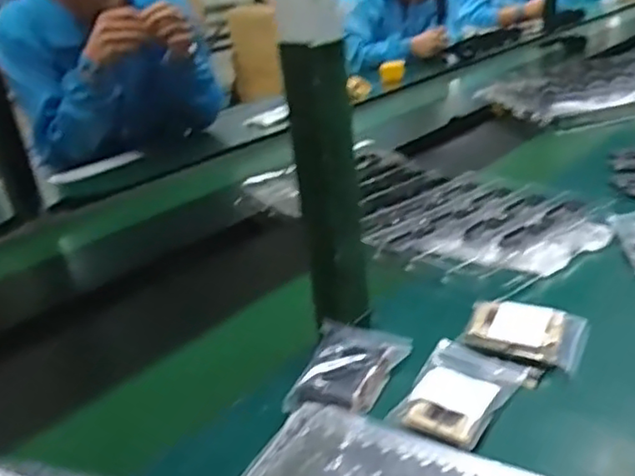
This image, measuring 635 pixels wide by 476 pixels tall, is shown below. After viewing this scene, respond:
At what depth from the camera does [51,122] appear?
139.1 centimetres

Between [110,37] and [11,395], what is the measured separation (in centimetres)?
76.5

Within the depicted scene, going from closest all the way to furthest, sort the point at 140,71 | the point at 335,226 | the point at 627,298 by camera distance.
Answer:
the point at 335,226, the point at 627,298, the point at 140,71

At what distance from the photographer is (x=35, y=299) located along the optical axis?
0.946m

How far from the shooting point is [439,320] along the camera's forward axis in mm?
668

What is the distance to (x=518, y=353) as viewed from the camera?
57.8cm

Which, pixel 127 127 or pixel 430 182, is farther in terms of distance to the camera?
pixel 127 127

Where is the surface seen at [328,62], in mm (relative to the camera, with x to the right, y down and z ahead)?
(10, -144, 523)

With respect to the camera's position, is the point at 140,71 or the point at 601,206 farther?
the point at 140,71

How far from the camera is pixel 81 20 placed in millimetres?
1364

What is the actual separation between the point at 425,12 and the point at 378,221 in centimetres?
166.5

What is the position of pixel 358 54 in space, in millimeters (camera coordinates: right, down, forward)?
(147, -638, 2202)

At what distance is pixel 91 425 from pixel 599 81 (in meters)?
1.313

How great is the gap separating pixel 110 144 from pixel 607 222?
1136 mm

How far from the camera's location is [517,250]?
30.33 inches

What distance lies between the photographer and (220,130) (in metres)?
1.637

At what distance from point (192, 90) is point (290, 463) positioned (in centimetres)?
118.1

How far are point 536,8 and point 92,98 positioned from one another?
2.048 meters

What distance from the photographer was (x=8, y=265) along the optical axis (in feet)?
3.166

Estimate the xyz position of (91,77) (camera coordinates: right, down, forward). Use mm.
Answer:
(-446, -319, 1315)

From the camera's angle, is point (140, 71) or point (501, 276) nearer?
point (501, 276)

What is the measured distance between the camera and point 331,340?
599mm

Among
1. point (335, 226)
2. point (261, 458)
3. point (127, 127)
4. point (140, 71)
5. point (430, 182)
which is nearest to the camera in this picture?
point (261, 458)
